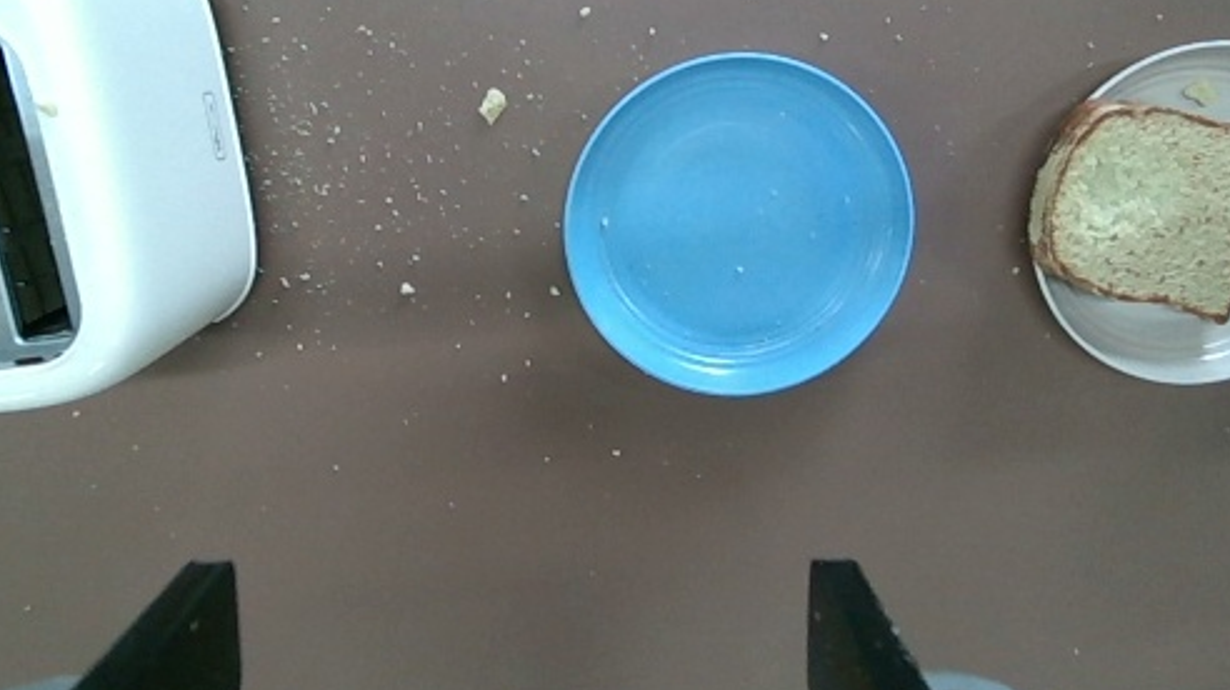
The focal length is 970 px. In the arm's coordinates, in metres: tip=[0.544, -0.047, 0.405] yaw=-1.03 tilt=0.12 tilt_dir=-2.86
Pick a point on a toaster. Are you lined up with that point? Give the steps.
Toaster: pixel (48, 36)
Where the gripper would land: (591, 182)
Error right in the image ≈ -0.221 m
Error up in the image ≈ 0.091 m
Image right, in the arm's axes = (cos(yaw), sin(yaw)) = (cos(-1.03), sin(-1.03)) = (0.515, -0.857)
Image up, in the arm's axes = (-sin(yaw), cos(yaw)) = (0.857, 0.515)
Move = error right * image right + error up * image up = -0.221 * (0.515, -0.857) + 0.091 * (0.857, 0.515) = (-0.036, 0.236) m
Target = tip + move = (0.544, -0.047) + (-0.036, 0.236) = (0.508, 0.189) m
Length of the move = sqrt((-0.036)^2 + 0.236^2) = 0.239 m
Lined up (within 0.02 m)? 0.239 >= 0.02, so no
